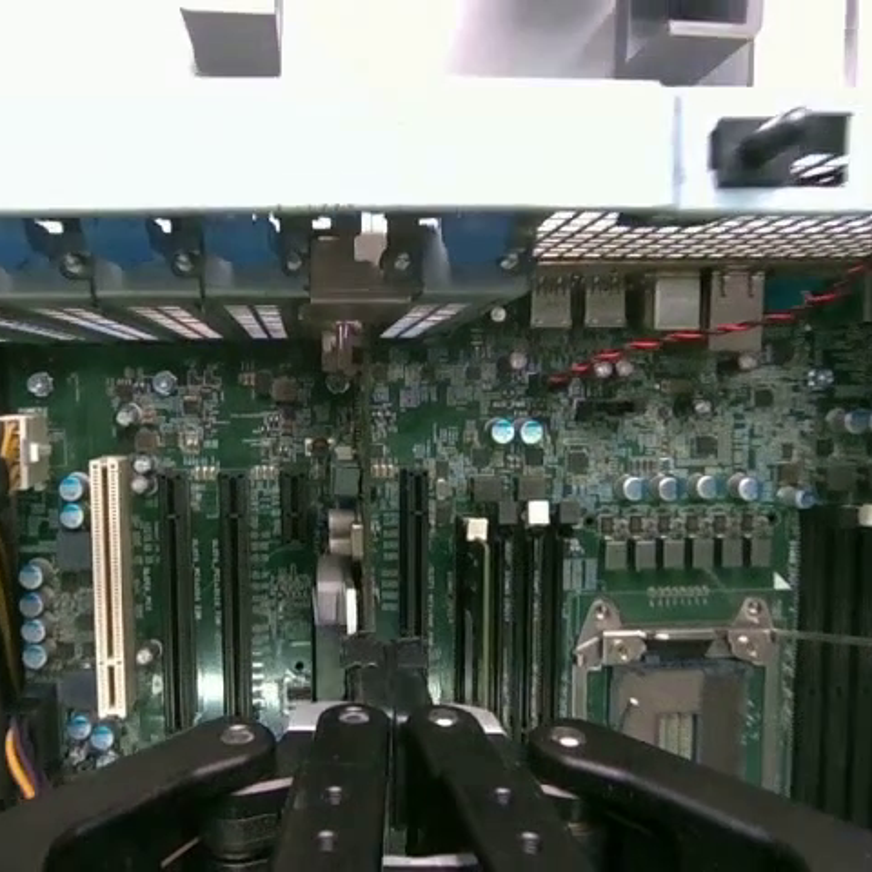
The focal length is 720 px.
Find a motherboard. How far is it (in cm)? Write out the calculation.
Pixel: (547, 504)
Endpoints: (21, 519), (800, 535)
Span in the image = √((800 − 21)² + (535 − 519)²) = 779 px
Physical span ≈ 27.3 cm
Depth = focal length × physical span ÷ span in the image = 720 × 27.3 ÷ 779 = 25.2 cm
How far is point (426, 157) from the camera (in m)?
0.093
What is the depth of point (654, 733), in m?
0.253
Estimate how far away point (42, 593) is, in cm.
24.1
